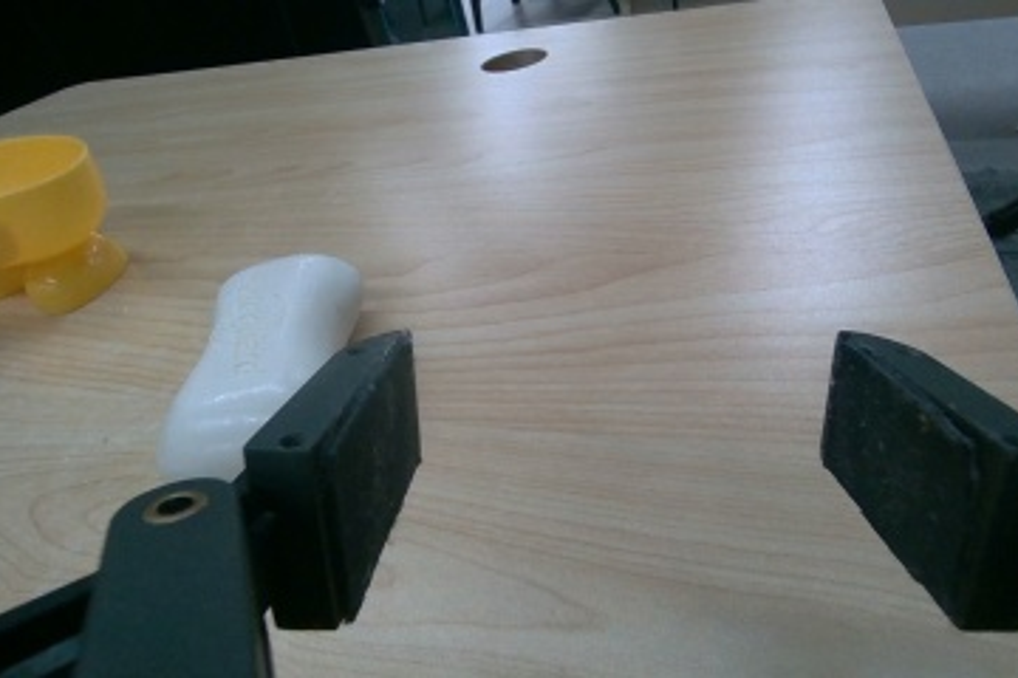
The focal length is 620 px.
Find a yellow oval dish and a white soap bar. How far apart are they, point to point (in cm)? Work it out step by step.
Yellow oval dish: at (43, 255), depth ≈ 25.5 cm
White soap bar: at (289, 303), depth ≈ 19.2 cm
Gap in the image plane ≈ 13.5 cm
Depth gap = 25.5 - 19.2 = 6.3 cm
Distance = √(gap in the image plane² + depth gap²) = √(13.5² + 6.3²) = 14.9 cm
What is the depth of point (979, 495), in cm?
6.7
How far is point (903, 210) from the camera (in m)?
0.218
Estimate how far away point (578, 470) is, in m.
0.157
